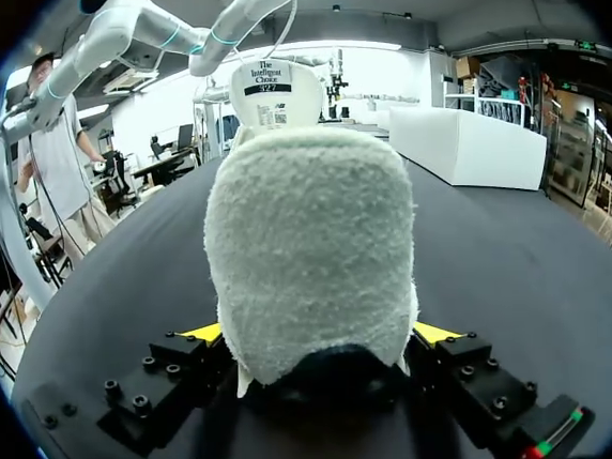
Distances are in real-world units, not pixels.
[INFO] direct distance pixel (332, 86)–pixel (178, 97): 449.0 centimeters
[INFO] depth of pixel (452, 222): 23.0 centimeters
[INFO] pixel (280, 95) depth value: 13.9 centimeters
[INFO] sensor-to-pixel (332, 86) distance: 138.0 centimeters
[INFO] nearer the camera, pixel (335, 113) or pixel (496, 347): pixel (496, 347)
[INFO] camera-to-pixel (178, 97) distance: 389.2 centimeters
